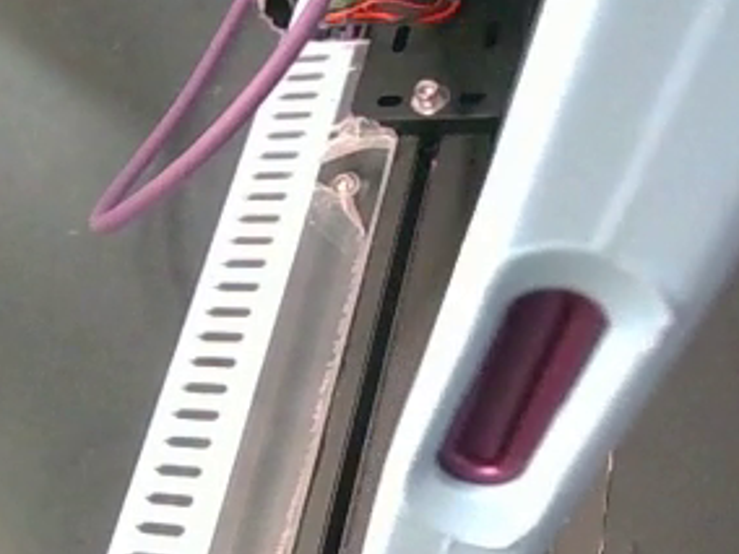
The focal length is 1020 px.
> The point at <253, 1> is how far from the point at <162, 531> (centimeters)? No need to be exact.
It's about 26 centimeters.
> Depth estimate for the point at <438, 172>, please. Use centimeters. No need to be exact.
Estimated at 41 centimeters.
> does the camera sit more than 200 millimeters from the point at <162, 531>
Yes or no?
Yes
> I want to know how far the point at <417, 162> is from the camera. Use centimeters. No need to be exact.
The depth is 41 centimeters.
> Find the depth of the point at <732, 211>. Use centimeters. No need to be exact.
Around 5 centimeters.
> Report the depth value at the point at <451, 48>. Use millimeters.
I'd estimate 433 millimeters.
